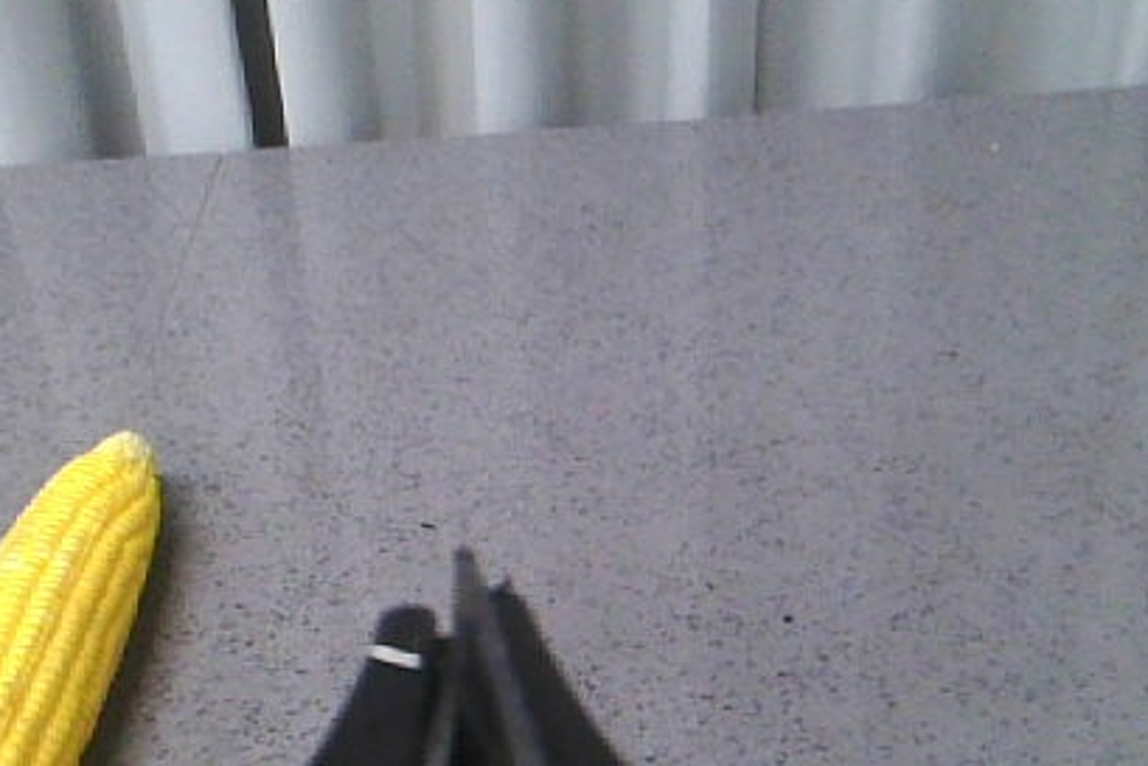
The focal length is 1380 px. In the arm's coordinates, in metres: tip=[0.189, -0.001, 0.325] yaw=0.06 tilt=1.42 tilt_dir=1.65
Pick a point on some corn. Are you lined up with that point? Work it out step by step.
Corn: at (26, 657)
Where the gripper would land, going straight down: below the picture
Error right in the picture ≈ -0.136 m
Error up in the picture ≈ 0.200 m
Picture right, in the arm's axes = (cos(yaw), sin(yaw)) = (cos(0.06), sin(0.06)) = (0.998, 0.060)
Picture up, in the arm's axes = (-sin(yaw), cos(yaw)) = (-0.060, 0.998)
Move = error right · picture right + error up · picture up = -0.136 · (0.998, 0.060) + 0.200 · (-0.060, 0.998) = (-0.148, 0.191) m
Goal = tip + move = (0.189, -0.001) + (-0.148, 0.191) = (0.041, 0.190) m
Length of the move = √((-0.148)² + 0.191²) = 0.242 m
Lined up (within 0.02 m)? 0.242 ≥ 0.02, so no
